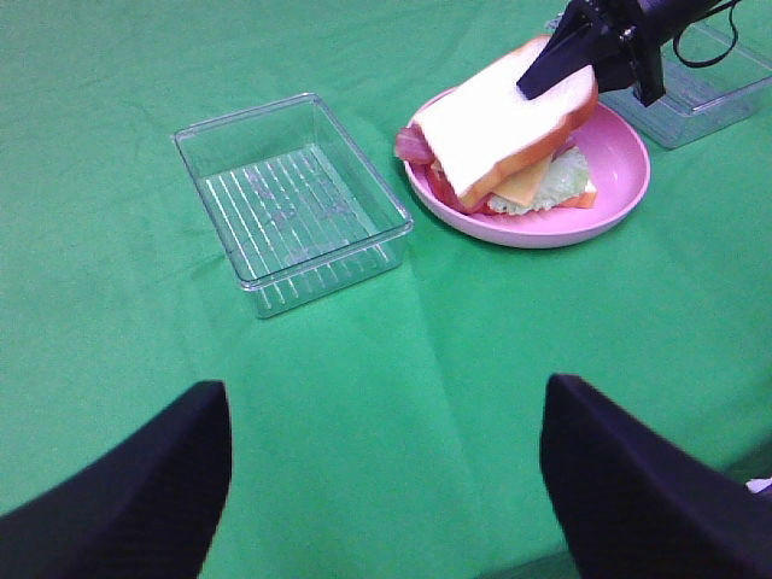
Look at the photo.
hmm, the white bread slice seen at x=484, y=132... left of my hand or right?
Right
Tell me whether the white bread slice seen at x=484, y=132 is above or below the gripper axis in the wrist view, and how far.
0.3 cm up
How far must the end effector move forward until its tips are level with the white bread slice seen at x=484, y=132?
37.0 cm
